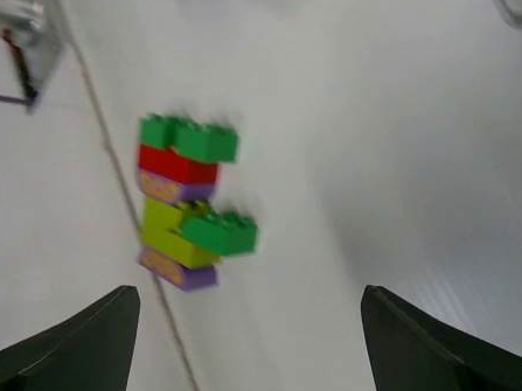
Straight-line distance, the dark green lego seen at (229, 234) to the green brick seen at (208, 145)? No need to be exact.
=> 6cm
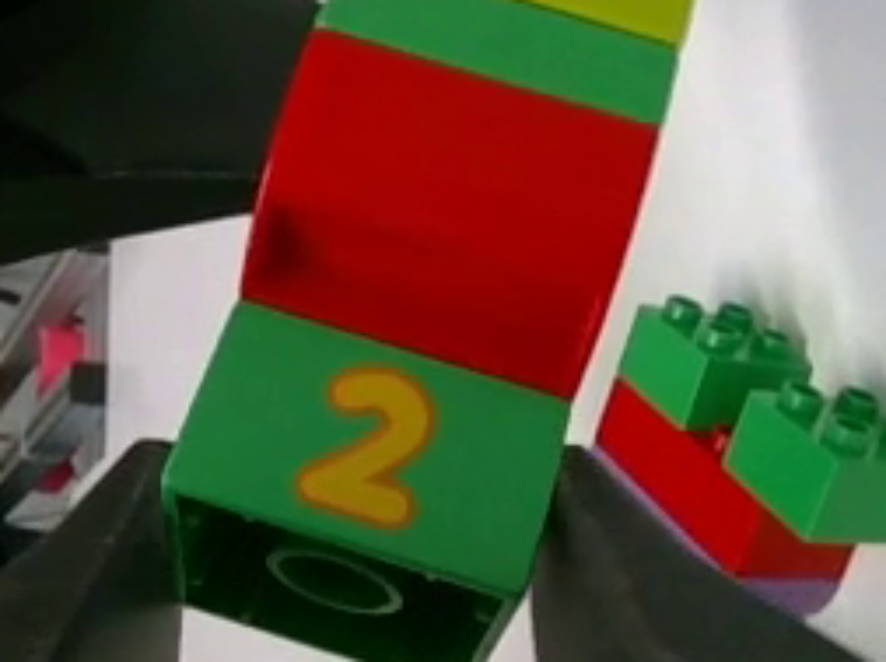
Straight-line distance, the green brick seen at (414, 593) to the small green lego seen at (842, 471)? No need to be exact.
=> 17cm
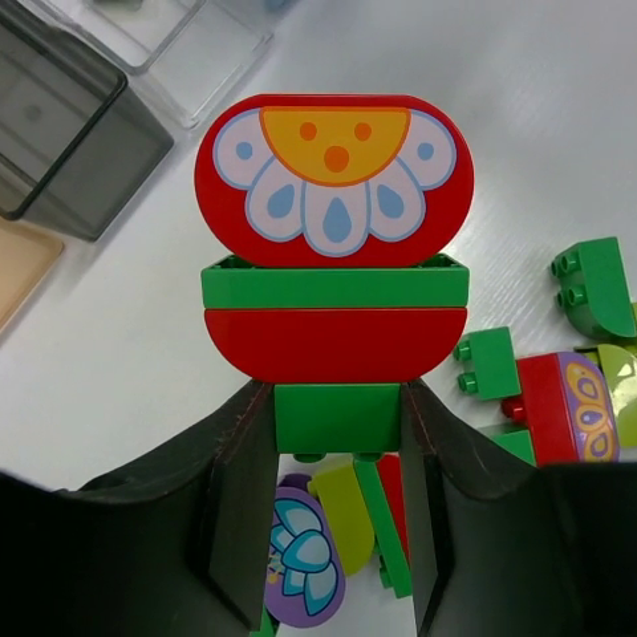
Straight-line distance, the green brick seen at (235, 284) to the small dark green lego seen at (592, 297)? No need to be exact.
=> 18cm
